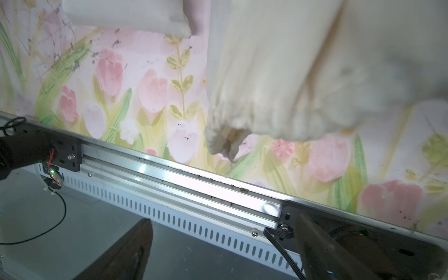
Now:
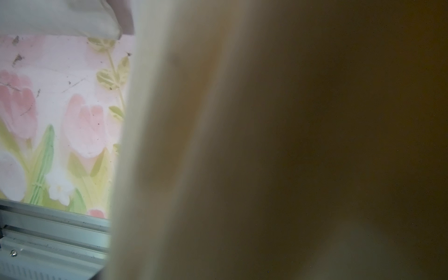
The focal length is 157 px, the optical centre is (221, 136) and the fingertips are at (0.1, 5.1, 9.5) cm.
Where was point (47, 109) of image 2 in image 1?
[129, 77]
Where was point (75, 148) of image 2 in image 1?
[144, 106]
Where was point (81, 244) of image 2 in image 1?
[136, 173]
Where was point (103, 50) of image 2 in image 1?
[174, 43]
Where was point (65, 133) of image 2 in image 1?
[139, 94]
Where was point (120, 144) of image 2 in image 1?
[175, 105]
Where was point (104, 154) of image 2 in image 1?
[163, 111]
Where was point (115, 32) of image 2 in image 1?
[188, 34]
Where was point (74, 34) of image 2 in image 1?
[160, 31]
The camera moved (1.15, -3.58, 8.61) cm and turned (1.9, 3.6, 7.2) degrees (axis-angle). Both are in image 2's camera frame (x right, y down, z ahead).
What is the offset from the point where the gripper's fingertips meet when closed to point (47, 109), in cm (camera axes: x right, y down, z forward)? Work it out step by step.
Same point in image 1: (129, 77)
Lens distortion: small
Corrected for the turn = (129, 77) rotated by (-1.9, -3.6, -7.2) degrees = (110, 93)
Parallax in x = 110 - 47 = 63 px
Pixels from centre = 110 - 221 = -111 px
Depth = (focal length * move right - pixels from centre * move ahead) / parallax = (157 * 1.15 - (-111) * 8.61) / 63 = (180.55 - (-955.71)) / 63 = 1136.26 / 63 = 18.0 cm
Right of the camera ~ -20.1 cm
Down from the camera ~ -3.0 cm
Offset = (right, down, depth) - fingertips = (-20.1, -3.0, 18.0) - (0.1, 5.1, 9.5) = (-20.2, -8.1, 8.5) cm
Would the fingertips close on that exact spot? no
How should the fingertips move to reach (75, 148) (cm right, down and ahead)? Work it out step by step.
Same point in image 1: (144, 106)
Lens distortion: small
Corrected for the turn = (144, 106) rotated by (-1.9, -3.6, -7.2) degrees = (129, 121)
Parallax in x = 129 - 75 = 54 px
Pixels from centre = 129 - 221 = -92 px
Depth = (focal length * move right - pixels from centre * move ahead) / parallax = (157 * 1.15 - (-92) * 8.61) / 54 = (180.55 - (-792.12)) / 54 = 972.67 / 54 = 18.0 cm
Right of the camera = (x - centre x) * depth / focal length = (75 - 221) * 18.0 / 157 = -16.7 cm
Down from the camera = (y - centre y) * depth / focal length = (148 - 136) * 18.0 / 157 = 1.4 cm
Offset = (right, down, depth) - fingertips = (-16.7, 1.4, 18.0) - (0.1, 5.1, 9.5) = (-16.8, -3.7, 8.5) cm
Would the fingertips close on that exact spot? no
